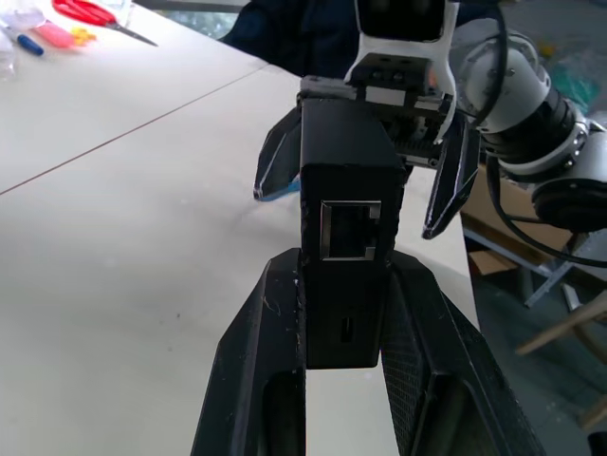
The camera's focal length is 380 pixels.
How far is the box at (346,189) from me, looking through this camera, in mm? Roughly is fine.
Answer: 77 mm
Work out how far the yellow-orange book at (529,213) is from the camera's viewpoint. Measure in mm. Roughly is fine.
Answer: I can't answer that: there isn't a yellow-orange book in the photo.
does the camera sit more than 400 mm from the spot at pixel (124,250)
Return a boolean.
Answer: False
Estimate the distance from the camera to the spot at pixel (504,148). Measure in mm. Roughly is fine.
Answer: 274 mm
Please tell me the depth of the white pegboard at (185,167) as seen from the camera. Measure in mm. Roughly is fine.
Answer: No white pegboard in view, so I can't say.
